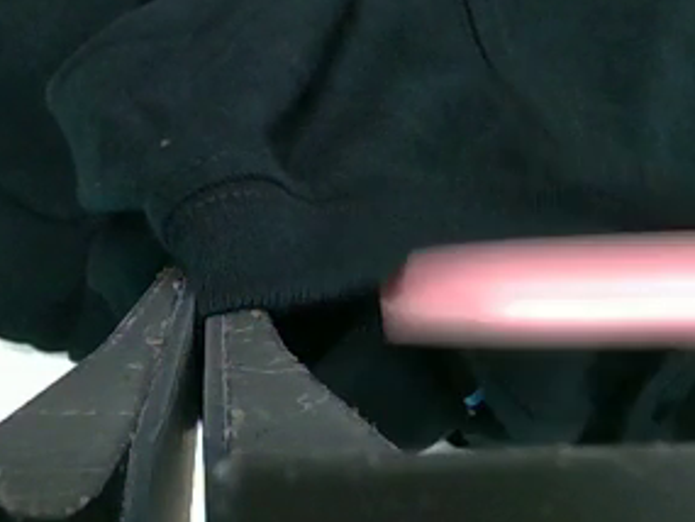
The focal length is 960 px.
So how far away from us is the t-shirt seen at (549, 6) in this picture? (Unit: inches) 8.4
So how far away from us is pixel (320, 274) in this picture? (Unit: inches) 5.8
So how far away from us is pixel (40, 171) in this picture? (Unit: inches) 11.5
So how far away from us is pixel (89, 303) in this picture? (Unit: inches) 11.2
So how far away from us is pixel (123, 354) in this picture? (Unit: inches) 4.1
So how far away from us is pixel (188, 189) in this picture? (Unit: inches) 5.7
